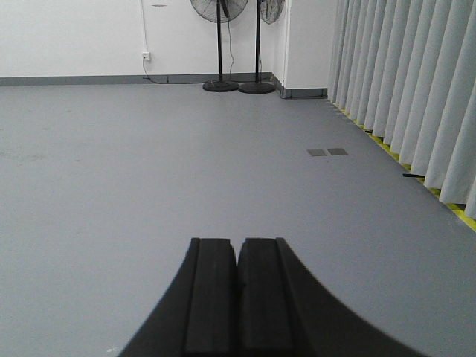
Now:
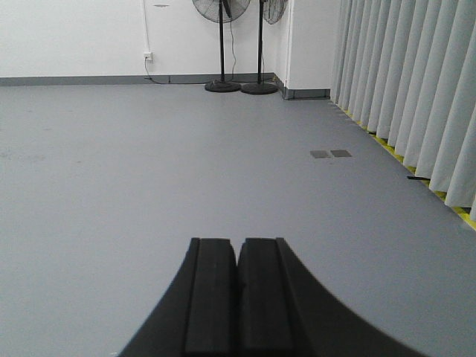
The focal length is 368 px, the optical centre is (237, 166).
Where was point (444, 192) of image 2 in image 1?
[438, 189]
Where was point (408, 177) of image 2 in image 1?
[404, 174]
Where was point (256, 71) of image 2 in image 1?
[253, 71]
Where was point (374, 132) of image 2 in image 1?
[370, 131]
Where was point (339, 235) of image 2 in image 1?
[335, 231]
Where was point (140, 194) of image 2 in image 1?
[139, 192]
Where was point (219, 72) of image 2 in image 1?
[216, 72]
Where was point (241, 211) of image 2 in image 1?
[239, 208]
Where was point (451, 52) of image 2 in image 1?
[444, 51]
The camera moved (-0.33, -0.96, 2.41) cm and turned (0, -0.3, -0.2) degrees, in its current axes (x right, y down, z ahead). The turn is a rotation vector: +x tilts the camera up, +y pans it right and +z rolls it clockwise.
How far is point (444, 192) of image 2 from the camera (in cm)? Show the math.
Match in image 1: (438, 189)
Lens distortion: small
Without the rotation = (438, 189) rotated by (0, 0.3, 0.2) degrees = (440, 190)
Shift in x = 440 - 444 = -4 px, too small to triangulate
Depth: about 188.6 cm
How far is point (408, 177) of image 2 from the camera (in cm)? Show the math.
Match in image 1: (404, 174)
Lens distortion: small
Without the rotation = (404, 174) rotated by (0, 0.3, 0.2) degrees = (406, 175)
Shift in x = 406 - 408 = -2 px, too small to triangulate
Depth: about 210.1 cm
